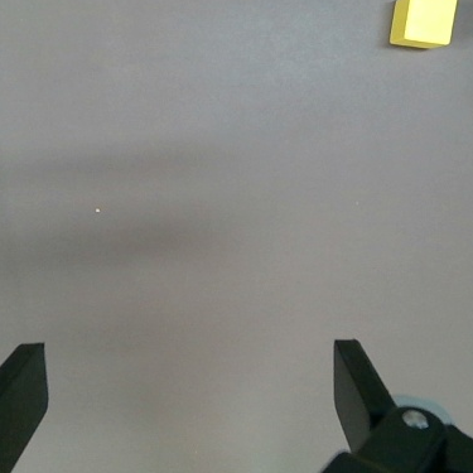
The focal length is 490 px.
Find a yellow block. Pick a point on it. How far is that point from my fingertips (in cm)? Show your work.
Where the fingertips would meet: pixel (190, 349), depth: about 16.4 cm
Yellow block: pixel (423, 13), depth: about 50.3 cm
Ahead = object depth - fingertip depth = 50.3 - 16.4 = 33.9 cm
Right of the fingertips: about 21.8 cm
Down from the fingertips: about -22.4 cm
Straight-line distance = sqrt(ahead^2 + right^2 + down^2) = sqrt(33.9^2 + 21.8^2 + (-22.4)^2) = 46.1 cm
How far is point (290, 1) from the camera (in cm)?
55.0
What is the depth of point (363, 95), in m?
0.56
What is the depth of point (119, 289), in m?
0.60
